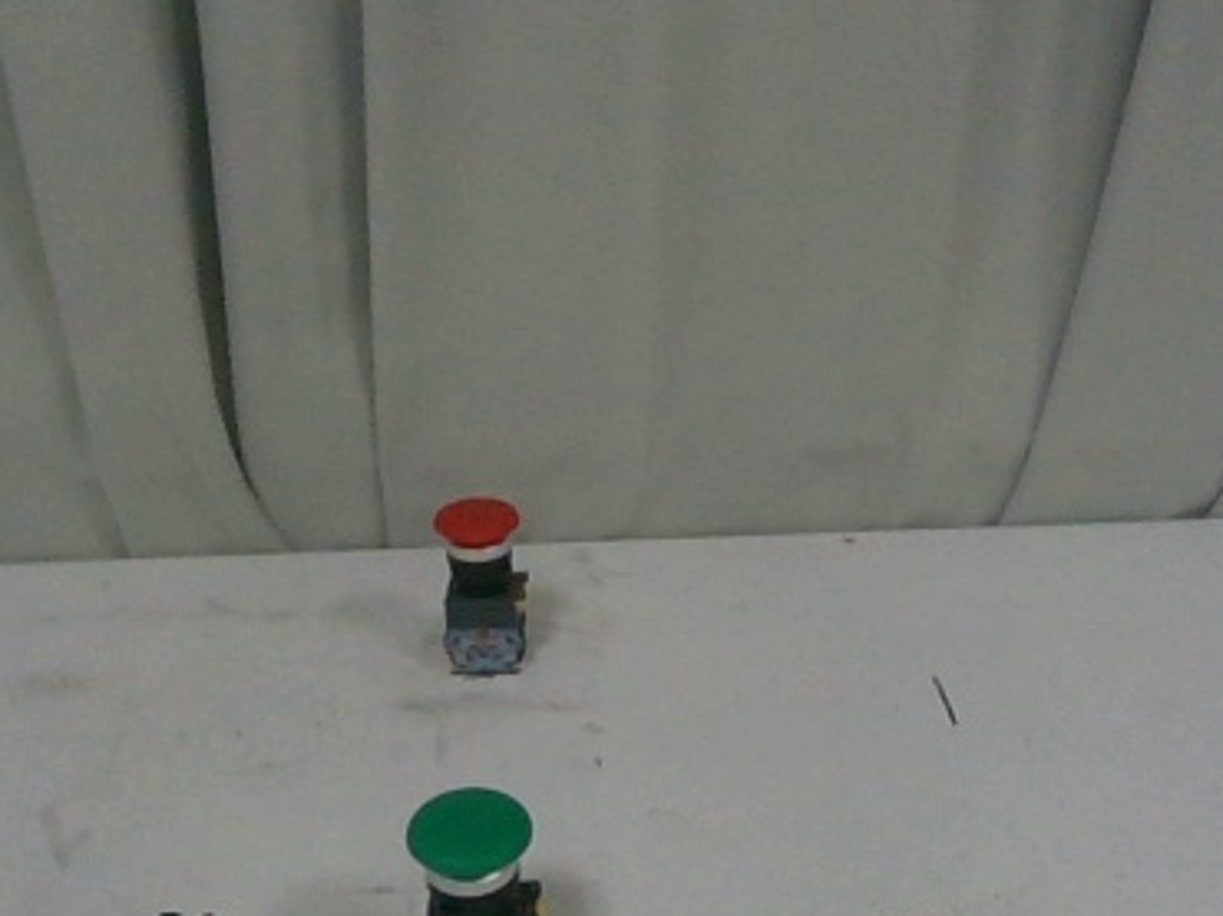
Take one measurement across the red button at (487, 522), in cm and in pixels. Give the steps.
Real span ≈ 3.7 cm
Endpoints: (434, 522), (517, 522)
Apparent span = 517 − 434 = 83 px
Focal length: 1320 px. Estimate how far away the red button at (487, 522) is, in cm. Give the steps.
Distance = focal length × real span / apparent span = 1320 × 3.7 / 83 = 58.8 cm
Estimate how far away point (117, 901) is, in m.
0.488
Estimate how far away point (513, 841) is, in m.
0.399
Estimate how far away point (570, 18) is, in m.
0.549
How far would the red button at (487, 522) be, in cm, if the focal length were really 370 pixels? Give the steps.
Distance = focal length × real span / apparent span = 370 × 3.7 / 83 = 16.5 cm
